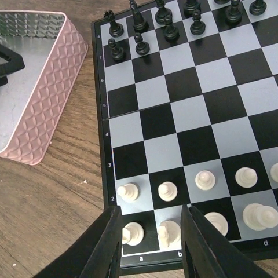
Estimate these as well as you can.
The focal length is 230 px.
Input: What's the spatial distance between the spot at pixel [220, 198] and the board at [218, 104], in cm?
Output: approx. 8.2 cm
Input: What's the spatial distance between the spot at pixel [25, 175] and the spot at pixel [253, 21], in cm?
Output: approx. 29.2 cm
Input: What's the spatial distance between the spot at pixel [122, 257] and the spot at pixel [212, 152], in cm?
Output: approx. 11.5 cm
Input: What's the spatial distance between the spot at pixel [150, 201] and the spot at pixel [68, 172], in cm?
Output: approx. 10.1 cm
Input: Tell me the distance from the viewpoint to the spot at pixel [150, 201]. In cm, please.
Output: approx. 19.2 cm
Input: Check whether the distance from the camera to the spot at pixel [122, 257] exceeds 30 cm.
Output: nope
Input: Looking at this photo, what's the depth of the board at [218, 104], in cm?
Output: approx. 20.1 cm
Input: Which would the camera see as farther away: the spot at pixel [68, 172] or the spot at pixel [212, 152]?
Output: the spot at pixel [68, 172]
